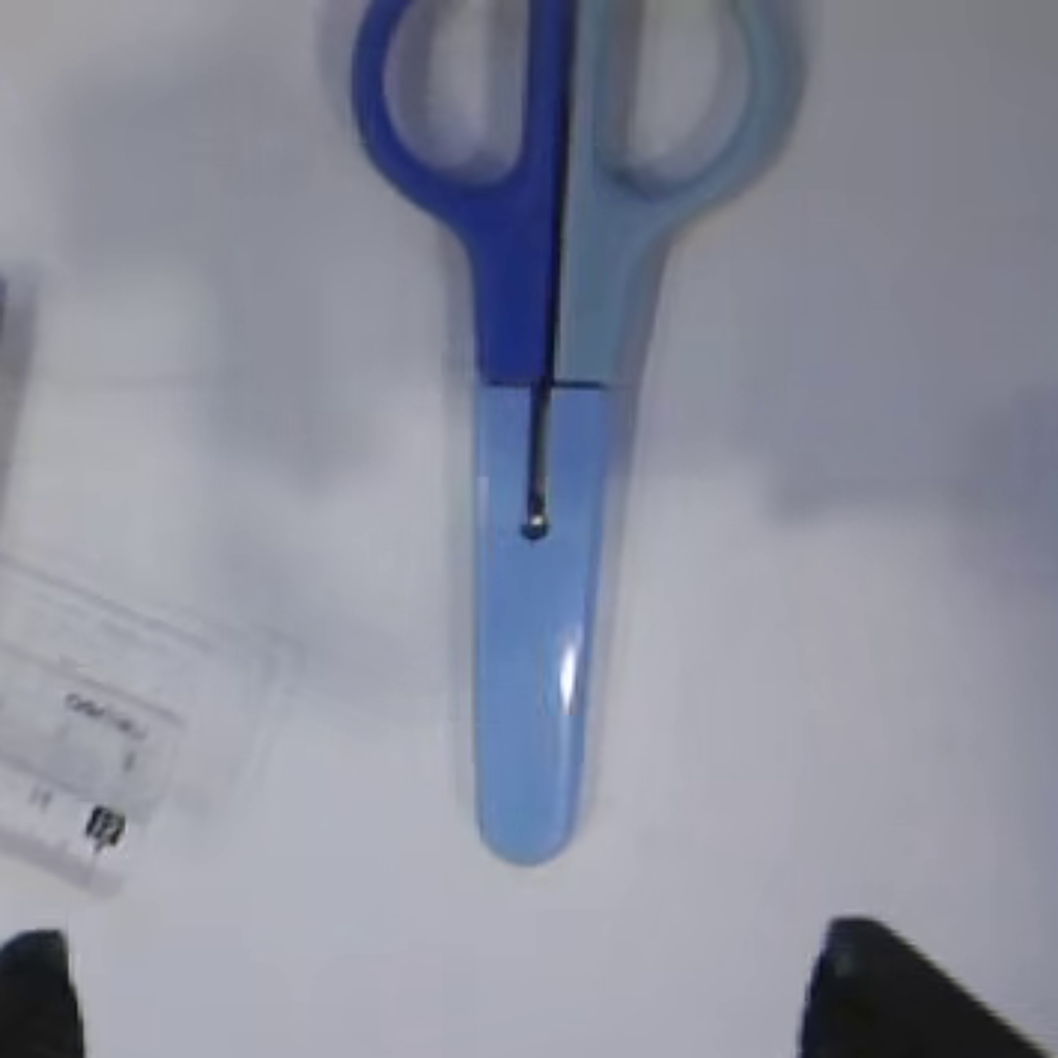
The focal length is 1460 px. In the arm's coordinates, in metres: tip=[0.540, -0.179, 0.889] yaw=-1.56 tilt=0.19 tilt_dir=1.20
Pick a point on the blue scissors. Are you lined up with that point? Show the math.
Blue scissors: pixel (549, 445)
Where the gripper would land: (534, 627)
Gap right in the image ≈ 0.001 m
Gap up in the image ≈ 0.025 m
Image right, in the arm's axes = (cos(yaw), sin(yaw)) = (cos(-1.56), sin(-1.56)) = (0.011, -1.000)
Image up, in the arm's axes = (-sin(yaw), cos(yaw)) = (1.000, 0.011)
Move = gap right · image right + gap up · image up = 0.001 · (0.011, -1.000) + 0.025 · (1.000, 0.011) = (0.025, -0.001) m
New position = tip + move = (0.540, -0.179) + (0.025, -0.001) = (0.565, -0.180) m
Distance to move = √(0.025² + (-0.001)²) = 0.025 m
Lined up (within 0.02 m)? 0.025 ≥ 0.02, so no
